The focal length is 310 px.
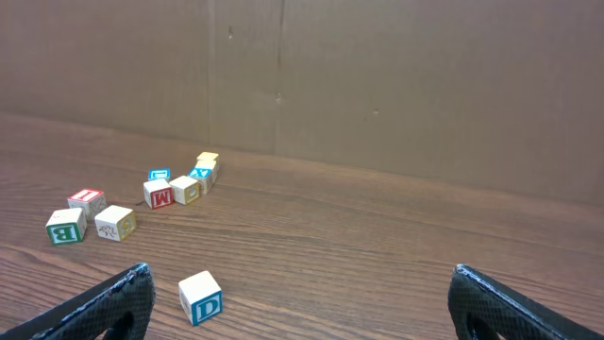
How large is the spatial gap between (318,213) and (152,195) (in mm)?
239

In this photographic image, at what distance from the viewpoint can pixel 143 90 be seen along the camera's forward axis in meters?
0.659

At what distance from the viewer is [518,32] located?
1.573 feet

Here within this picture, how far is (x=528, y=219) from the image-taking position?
1.630 feet

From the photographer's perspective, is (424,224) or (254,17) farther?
(254,17)

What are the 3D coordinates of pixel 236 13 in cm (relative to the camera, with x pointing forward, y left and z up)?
(55.7, 11.5, 28.4)

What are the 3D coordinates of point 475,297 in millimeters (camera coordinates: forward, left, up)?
(81, -47, -34)

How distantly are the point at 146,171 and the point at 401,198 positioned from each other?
44.6 centimetres

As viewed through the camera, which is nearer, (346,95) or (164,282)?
(164,282)

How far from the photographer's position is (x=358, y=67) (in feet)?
1.801

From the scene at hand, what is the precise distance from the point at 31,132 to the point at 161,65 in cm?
32.3

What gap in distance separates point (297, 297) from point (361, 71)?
402 millimetres

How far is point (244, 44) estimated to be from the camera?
1.887 feet

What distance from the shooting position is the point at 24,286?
0.302 m

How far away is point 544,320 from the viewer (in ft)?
0.200

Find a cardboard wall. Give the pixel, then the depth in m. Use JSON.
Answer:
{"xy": [377, 85], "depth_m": 0.553}

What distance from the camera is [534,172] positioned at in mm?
556

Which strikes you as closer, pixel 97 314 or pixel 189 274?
pixel 97 314
